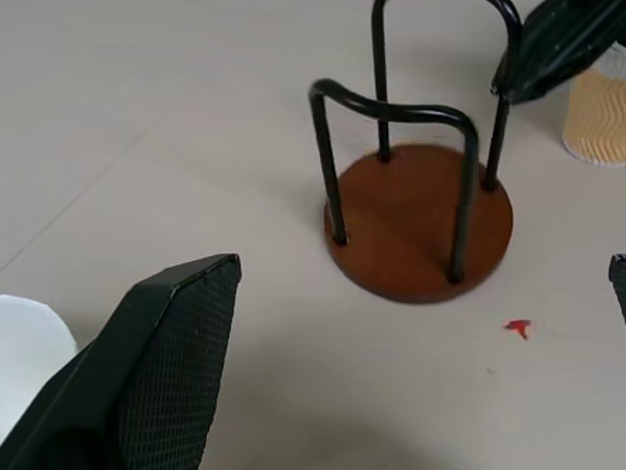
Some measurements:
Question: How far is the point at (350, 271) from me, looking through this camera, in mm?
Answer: 290

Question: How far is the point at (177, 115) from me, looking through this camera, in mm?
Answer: 396

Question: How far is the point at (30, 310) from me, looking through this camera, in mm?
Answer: 206

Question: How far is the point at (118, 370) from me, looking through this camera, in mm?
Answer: 65

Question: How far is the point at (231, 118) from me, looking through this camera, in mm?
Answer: 391

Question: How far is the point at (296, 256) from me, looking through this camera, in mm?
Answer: 309

